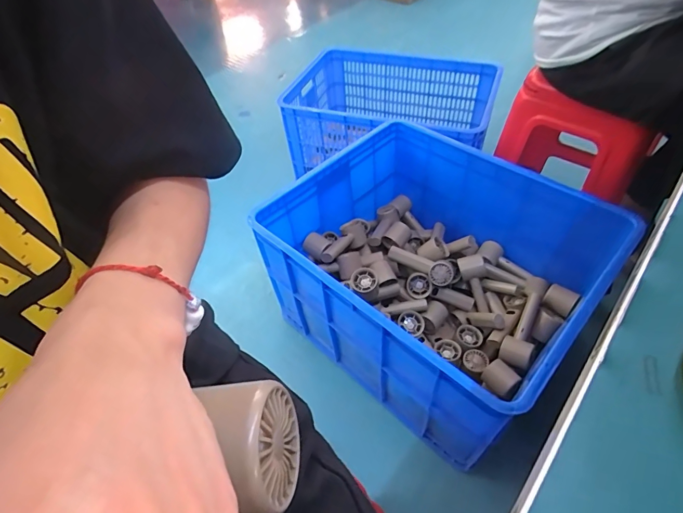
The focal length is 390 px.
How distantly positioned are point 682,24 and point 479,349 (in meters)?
0.660

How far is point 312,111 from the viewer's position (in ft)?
3.557

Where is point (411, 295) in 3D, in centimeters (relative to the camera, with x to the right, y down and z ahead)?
(16.2, 8.9, 90.8)

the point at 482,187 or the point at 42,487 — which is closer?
the point at 42,487

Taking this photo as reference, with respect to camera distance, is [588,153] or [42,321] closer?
[42,321]

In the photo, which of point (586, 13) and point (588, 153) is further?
point (588, 153)

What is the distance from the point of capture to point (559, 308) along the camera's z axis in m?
0.809

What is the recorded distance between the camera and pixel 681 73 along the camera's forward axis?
642 millimetres

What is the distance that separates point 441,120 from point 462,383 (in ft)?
3.412

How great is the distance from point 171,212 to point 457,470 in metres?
0.744

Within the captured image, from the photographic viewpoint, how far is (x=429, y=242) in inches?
37.03

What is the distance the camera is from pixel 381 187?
3.430 ft

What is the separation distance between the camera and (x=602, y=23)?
26.33 inches

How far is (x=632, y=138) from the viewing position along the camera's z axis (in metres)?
0.774

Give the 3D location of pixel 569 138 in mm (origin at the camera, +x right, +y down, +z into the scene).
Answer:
(623, -321, 1075)

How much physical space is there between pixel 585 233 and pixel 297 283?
0.589m

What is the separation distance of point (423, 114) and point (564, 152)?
46.4 centimetres

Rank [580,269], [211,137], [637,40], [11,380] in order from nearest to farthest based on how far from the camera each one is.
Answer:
[11,380] < [211,137] < [637,40] < [580,269]

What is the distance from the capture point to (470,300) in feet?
2.937

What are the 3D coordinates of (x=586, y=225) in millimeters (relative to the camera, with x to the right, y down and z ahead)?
(484, -61, 778)

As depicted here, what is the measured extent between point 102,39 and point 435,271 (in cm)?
77.4

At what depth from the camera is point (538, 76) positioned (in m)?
0.807

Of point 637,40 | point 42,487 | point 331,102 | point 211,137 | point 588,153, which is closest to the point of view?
point 42,487
